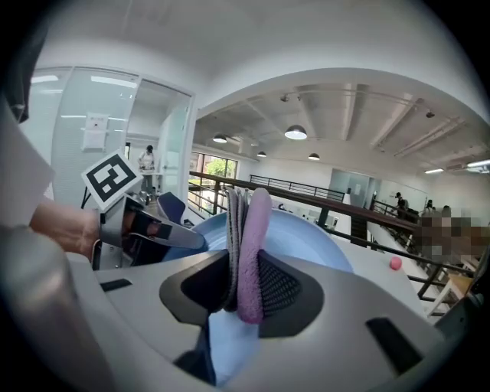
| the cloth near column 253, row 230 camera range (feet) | 0.3 |
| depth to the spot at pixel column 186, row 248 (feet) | 0.5 |
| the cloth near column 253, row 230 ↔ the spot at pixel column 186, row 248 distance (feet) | 0.4 |
